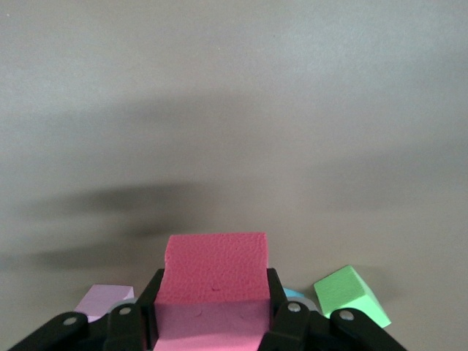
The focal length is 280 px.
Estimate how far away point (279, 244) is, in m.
0.386
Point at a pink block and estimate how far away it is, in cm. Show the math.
Position in the image: (213, 295)
Edge pixels: (159, 291), (268, 291)
Span in pixels = 268 - 159 = 109 px
True span: about 5.0 cm
Depth = focal length * true span / span in pixels = 280 * 5.0 / 109 = 12.8 cm
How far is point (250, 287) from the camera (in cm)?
13.3
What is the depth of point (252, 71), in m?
0.315
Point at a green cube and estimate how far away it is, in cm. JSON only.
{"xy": [344, 289], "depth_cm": 36.4}
